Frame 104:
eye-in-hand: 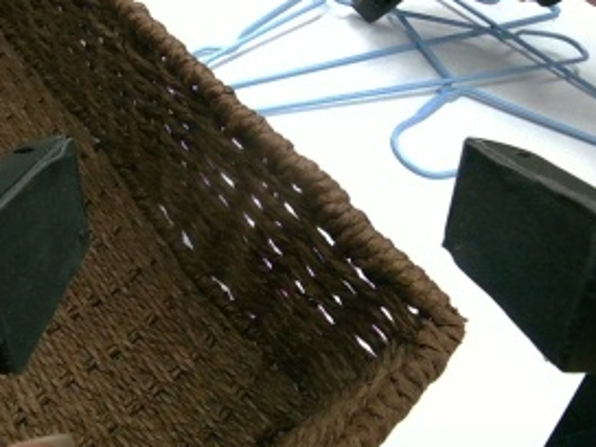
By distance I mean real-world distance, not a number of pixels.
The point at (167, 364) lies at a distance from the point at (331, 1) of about 33.4cm.
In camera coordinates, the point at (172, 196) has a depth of 22.0cm.
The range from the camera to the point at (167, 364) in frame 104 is 21.1cm.
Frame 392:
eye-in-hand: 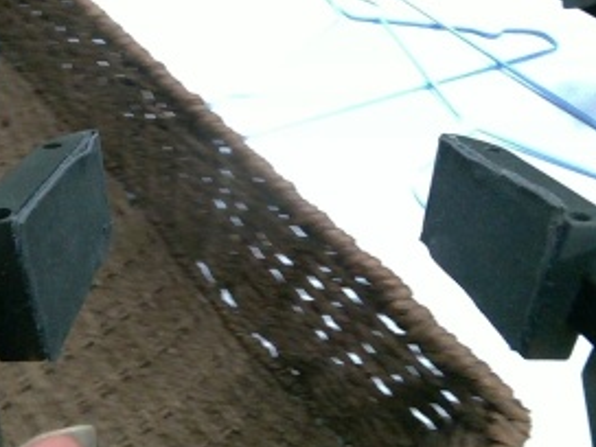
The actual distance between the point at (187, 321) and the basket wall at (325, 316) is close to 9.3cm.
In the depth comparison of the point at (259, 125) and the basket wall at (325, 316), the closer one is the basket wall at (325, 316).
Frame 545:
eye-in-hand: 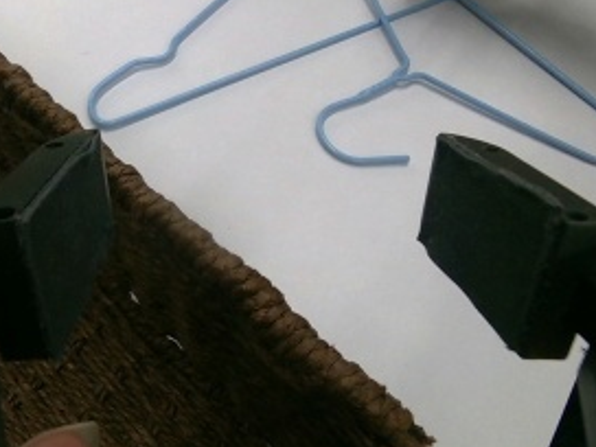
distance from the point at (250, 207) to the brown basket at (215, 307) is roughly 14.0cm
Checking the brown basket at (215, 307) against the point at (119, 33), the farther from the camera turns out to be the point at (119, 33).
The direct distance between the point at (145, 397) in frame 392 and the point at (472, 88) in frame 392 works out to 36.4cm.
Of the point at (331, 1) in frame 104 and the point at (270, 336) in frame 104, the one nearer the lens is the point at (270, 336) in frame 104.
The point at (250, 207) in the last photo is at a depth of 26.5cm.
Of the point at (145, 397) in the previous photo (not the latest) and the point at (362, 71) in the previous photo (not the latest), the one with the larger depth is the point at (362, 71) in the previous photo (not the latest).
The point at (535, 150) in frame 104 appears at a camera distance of 36.4cm.
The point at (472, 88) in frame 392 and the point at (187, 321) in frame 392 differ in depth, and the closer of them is the point at (187, 321) in frame 392.
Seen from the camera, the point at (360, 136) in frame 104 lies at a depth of 32.8cm.
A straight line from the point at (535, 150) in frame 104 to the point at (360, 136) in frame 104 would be 13.4cm long.
